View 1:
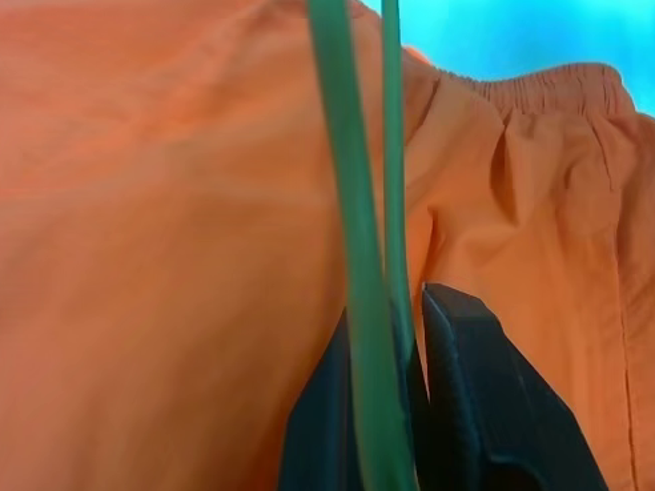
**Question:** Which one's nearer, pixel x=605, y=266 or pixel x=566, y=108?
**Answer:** pixel x=605, y=266

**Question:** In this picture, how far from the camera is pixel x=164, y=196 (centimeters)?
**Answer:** 13.1

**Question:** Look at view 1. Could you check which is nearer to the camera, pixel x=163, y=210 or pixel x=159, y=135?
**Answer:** pixel x=163, y=210

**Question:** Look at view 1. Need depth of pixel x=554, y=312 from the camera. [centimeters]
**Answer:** 12.5

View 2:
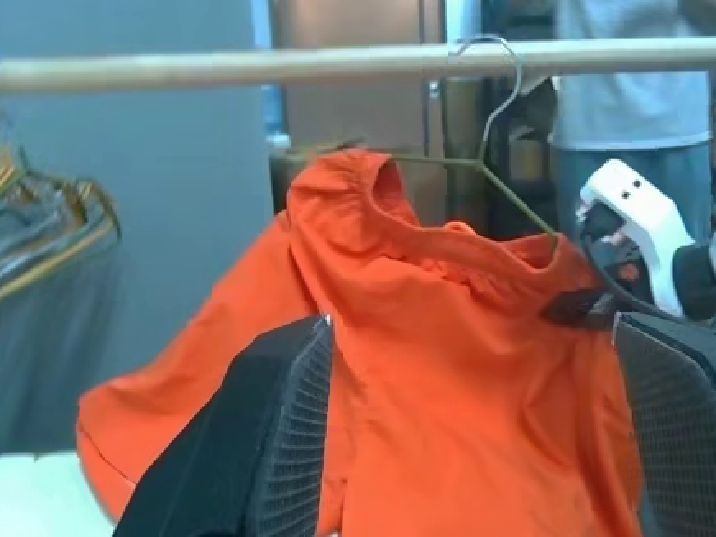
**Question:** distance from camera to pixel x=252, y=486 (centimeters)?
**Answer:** 6.5

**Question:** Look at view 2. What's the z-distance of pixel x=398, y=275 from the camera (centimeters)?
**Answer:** 48.5

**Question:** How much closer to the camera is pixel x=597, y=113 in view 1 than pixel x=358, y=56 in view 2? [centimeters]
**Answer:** 31.4

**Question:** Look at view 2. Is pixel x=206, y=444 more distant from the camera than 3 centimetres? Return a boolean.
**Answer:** True

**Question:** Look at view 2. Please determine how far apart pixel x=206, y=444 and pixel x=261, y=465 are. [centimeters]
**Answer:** 0.7

